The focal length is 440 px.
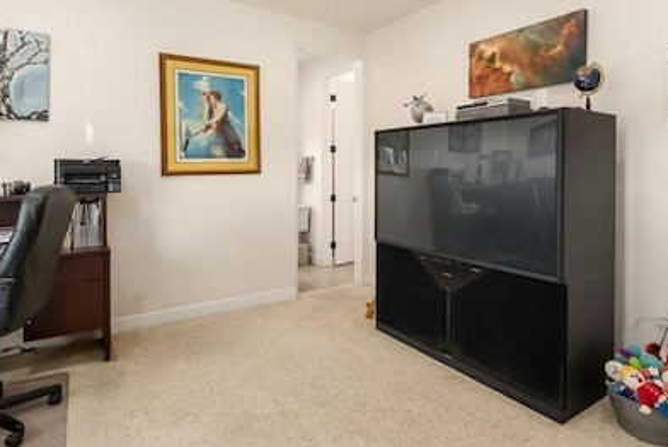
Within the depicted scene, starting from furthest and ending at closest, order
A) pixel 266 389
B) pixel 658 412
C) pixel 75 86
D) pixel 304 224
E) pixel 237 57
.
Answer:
pixel 304 224
pixel 237 57
pixel 75 86
pixel 266 389
pixel 658 412

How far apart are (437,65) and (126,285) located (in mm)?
2981

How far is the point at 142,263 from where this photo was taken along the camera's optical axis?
3.40 metres

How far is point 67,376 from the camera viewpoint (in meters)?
2.69

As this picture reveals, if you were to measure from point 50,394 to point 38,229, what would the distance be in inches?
36.7

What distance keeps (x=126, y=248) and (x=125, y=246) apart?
0.02 metres

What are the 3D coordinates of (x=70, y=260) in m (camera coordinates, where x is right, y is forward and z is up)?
(-1.60, 2.75, -0.21)

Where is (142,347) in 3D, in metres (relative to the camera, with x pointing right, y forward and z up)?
(-1.29, 3.10, -0.82)

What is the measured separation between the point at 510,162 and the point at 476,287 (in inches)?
29.2

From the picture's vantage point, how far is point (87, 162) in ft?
9.32

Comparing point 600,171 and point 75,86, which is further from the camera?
point 75,86

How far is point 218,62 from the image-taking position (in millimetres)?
3546

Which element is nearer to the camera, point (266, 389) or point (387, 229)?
point (266, 389)

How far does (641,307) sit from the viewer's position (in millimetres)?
2448

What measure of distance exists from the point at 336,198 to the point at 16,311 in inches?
156

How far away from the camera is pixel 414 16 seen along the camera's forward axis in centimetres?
378

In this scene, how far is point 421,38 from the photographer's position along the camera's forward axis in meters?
3.71

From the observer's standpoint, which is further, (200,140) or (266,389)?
(200,140)

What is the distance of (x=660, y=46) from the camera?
2.24 m

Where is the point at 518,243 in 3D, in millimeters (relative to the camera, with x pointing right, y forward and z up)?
(955, 2296, -90)

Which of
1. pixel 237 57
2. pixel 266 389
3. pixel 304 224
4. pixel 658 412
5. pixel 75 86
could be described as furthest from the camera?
pixel 304 224

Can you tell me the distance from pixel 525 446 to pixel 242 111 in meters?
3.03

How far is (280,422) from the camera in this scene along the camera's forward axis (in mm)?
2216
